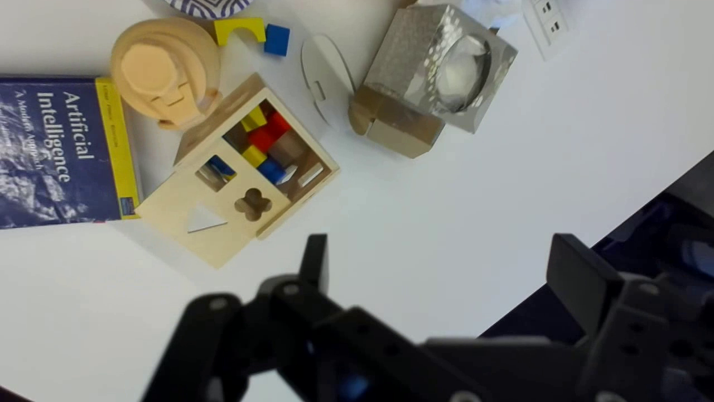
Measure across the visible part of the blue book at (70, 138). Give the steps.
Physical size ≈ 17.8 cm
Opposite edges: (70, 78), (70, 223)
Size in the image = 223 - 78 = 145 px
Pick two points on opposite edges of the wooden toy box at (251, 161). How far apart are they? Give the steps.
Physical size ≈ 21.3 cm
Opposite edges: (169, 236), (297, 121)
Size in the image = √((297 - 169)² + (236 - 121)²) = 172 px
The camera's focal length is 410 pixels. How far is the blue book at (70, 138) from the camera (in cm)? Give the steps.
Distance = focal length × physical size / size in the image = 410 × 17.8 / 145 = 50.3 cm
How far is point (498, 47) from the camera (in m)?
0.474
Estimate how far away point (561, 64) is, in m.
0.674
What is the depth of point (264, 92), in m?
0.443
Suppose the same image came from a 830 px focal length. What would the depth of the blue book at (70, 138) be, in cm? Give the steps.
Distance = focal length × physical size / size in the image = 830 × 17.8 / 145 = 101.9 cm
